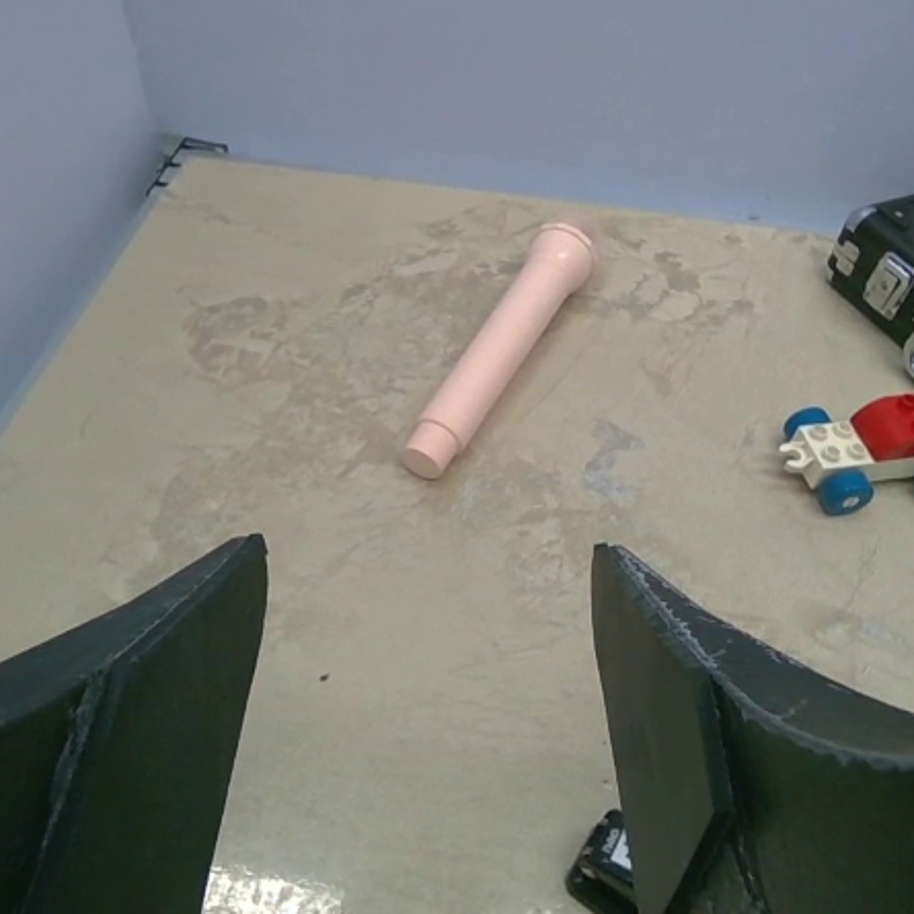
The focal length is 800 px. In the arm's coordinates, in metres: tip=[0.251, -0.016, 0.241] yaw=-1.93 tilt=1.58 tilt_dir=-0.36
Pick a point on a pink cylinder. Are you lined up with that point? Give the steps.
Pink cylinder: pixel (563, 257)
Where the gripper would land, going straight down: (423, 878)
Error right in the image: about 0.082 m
Error up in the image: about 0.357 m
Image right, in the arm's axes = (cos(yaw), sin(yaw)) = (cos(-1.93), sin(-1.93)) = (-0.352, -0.936)
Image up, in the arm's axes = (-sin(yaw), cos(yaw)) = (0.936, -0.352)
Move = error right * image right + error up * image up = 0.082 * (-0.352, -0.936) + 0.357 * (0.936, -0.352) = (0.305, -0.202) m
Goal = tip + move = (0.251, -0.016) + (0.305, -0.202) = (0.556, -0.218) m
Length of the move = sqrt(0.305^2 + (-0.202)^2) = 0.366 m
Lined up (within 0.02 m)? 0.366 >= 0.02, so no
